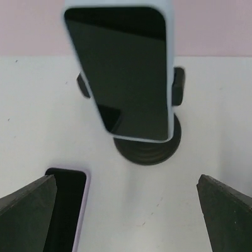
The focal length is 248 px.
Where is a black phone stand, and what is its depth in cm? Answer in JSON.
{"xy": [147, 148], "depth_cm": 39.1}
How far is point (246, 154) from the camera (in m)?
0.388
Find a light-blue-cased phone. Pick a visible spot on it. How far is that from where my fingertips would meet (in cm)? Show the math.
Where the fingertips would meet: at (126, 180), depth ≈ 14.9 cm
Light-blue-cased phone: at (122, 68), depth ≈ 18.6 cm
Ahead = object depth - fingertip depth = 18.6 - 14.9 = 3.7 cm
Right of the fingertips ≈ -0.3 cm
Down from the fingertips ≈ -8.0 cm
Straight-line distance = sqrt(ahead^2 + right^2 + down^2) = sqrt(3.7^2 + (-0.3)^2 + (-8.0)^2) = 8.8 cm
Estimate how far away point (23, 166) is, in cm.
41.3
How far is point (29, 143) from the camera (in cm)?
42.7
